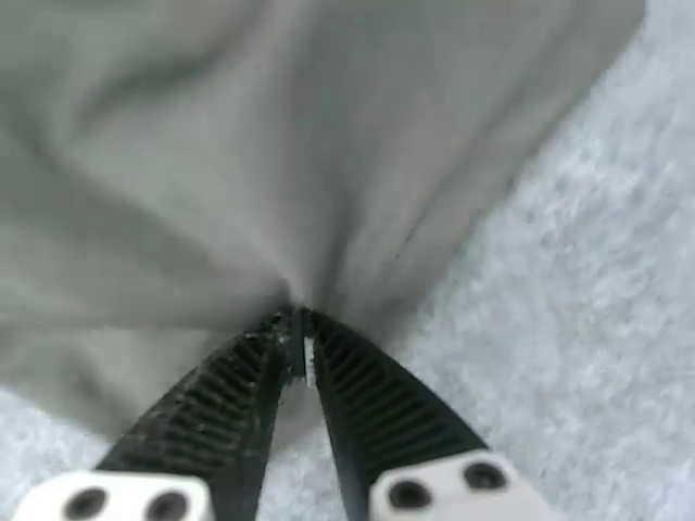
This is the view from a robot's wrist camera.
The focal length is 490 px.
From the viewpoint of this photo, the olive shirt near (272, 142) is 0.12m away.
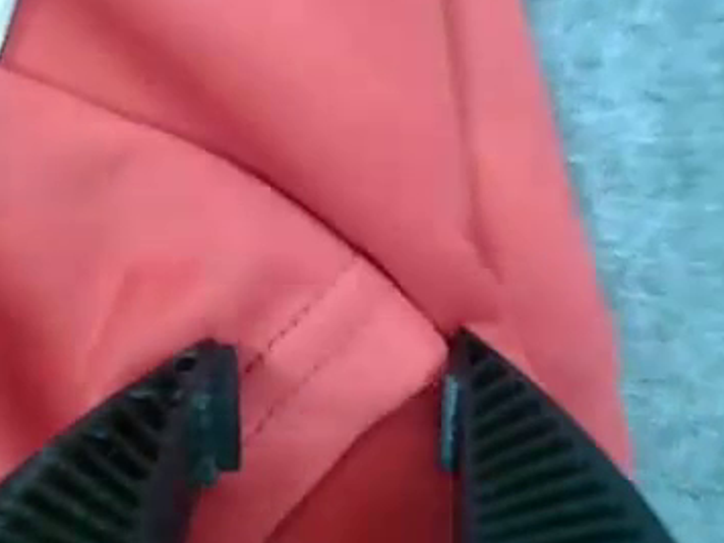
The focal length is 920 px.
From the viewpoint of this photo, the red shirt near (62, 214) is 0.13m away.
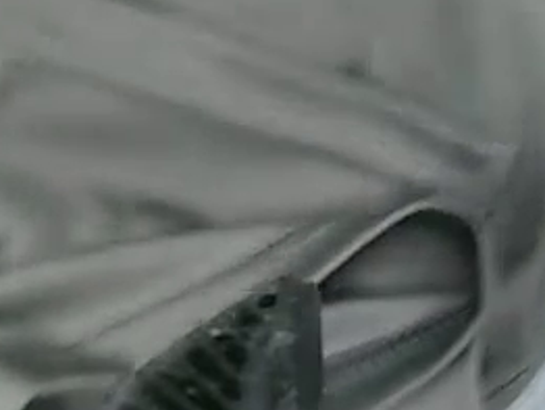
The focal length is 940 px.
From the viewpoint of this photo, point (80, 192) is 0.19m away.
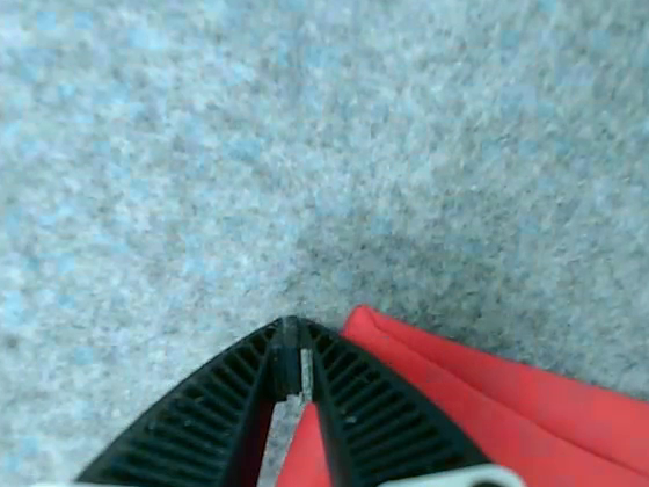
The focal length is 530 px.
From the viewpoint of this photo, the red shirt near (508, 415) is 0.13m away.
